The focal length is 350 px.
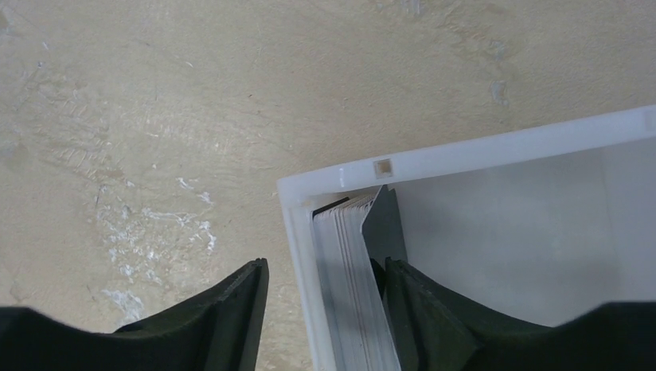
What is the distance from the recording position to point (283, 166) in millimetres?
211

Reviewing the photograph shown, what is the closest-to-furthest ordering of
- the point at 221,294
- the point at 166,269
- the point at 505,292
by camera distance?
the point at 221,294 → the point at 505,292 → the point at 166,269

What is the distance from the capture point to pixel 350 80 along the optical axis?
0.202 meters

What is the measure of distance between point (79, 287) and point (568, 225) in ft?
1.036

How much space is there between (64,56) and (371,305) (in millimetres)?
251

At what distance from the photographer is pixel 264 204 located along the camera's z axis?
8.46 inches

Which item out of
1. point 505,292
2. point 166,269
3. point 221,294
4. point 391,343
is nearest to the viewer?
point 221,294

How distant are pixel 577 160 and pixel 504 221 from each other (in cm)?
5.1

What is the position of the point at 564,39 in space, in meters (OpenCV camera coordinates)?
(0.127, -0.078, 0.183)

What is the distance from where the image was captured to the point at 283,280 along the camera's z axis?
216mm

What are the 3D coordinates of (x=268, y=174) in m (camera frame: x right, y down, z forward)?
(-0.036, -0.007, 0.213)

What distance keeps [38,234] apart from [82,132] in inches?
3.17

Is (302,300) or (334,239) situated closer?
(334,239)

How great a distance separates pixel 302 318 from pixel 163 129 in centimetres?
14.9

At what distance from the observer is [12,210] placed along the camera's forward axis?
243mm

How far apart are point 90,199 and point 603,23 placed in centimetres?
32.5

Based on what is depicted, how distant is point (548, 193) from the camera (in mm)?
189

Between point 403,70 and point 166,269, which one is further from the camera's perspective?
point 166,269

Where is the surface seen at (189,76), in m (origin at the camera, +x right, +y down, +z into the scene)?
(-0.087, -0.068, 0.217)

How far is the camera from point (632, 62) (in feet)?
0.586

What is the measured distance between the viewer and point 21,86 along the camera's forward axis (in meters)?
0.235

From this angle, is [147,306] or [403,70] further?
[147,306]

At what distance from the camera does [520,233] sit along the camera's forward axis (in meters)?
0.192
